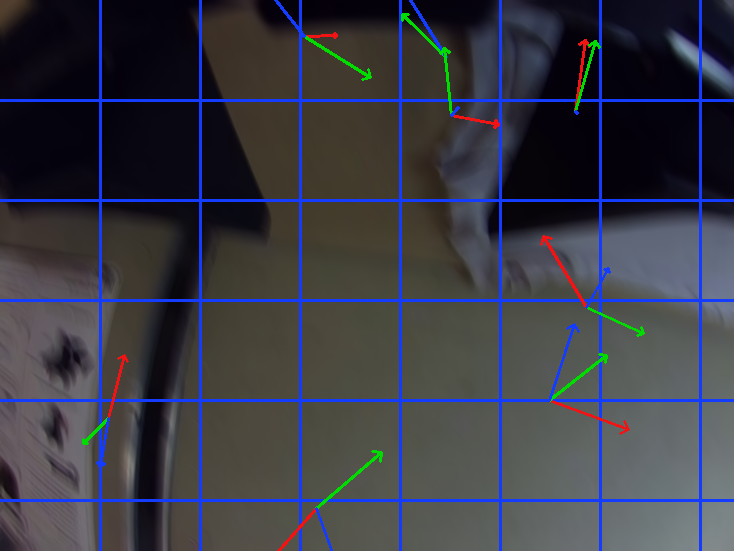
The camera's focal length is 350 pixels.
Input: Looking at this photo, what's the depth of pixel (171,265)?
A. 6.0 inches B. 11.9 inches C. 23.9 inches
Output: C. 23.9 inches
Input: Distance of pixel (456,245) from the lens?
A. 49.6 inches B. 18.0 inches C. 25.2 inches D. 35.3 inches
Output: B. 18.0 inches
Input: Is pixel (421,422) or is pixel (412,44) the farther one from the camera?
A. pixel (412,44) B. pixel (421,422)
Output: B. pixel (421,422)
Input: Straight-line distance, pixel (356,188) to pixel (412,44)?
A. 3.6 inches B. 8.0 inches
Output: B. 8.0 inches
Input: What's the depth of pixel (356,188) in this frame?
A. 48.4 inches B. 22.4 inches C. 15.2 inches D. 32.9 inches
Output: C. 15.2 inches
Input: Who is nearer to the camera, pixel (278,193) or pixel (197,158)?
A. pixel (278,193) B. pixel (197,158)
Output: B. pixel (197,158)
